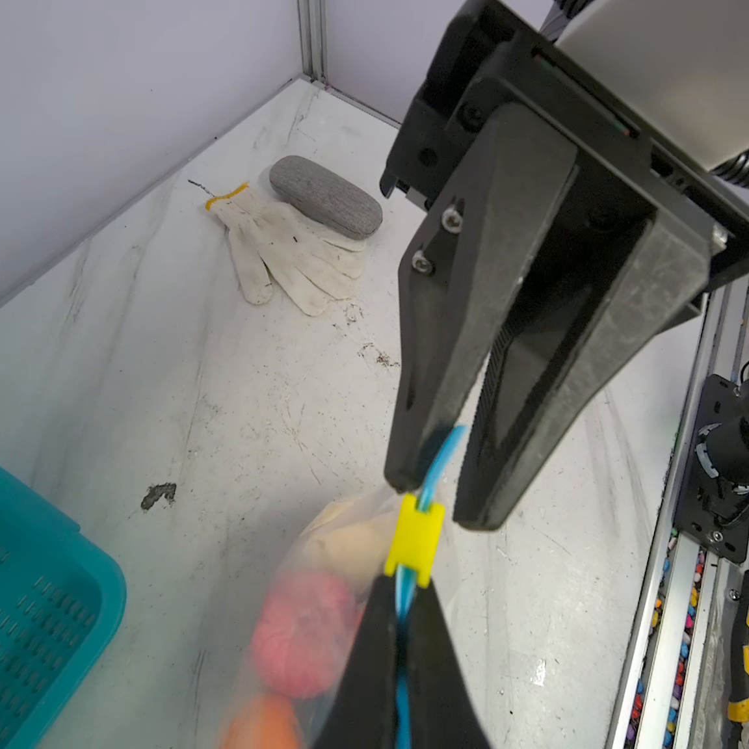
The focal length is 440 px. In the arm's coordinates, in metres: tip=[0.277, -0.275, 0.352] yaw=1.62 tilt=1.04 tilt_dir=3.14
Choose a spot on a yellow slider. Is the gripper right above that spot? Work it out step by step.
Yellow slider: pixel (413, 539)
Spot straight below the gripper: (367, 643)
Gap right in the picture ≈ 0.001 m
Gap up in the picture ≈ 0.009 m
Picture right, in the arm's axes = (cos(yaw), sin(yaw)) = (cos(1.62), sin(1.62)) = (-0.049, 0.999)
Picture up, in the arm's axes = (-sin(yaw), cos(yaw)) = (-0.999, -0.049)
Move = gap right × picture right + gap up × picture up = 0.001 × (-0.049, 0.999) + 0.009 × (-0.999, -0.049) = (-0.009, 0.001) m
Target = tip + move = (0.277, -0.275) + (-0.009, 0.001) = (0.268, -0.274) m
Distance to move = √((-0.009)² + 0.001²) = 0.009 m
Lined up (within 0.02 m)? 0.009 < 0.02, so yes
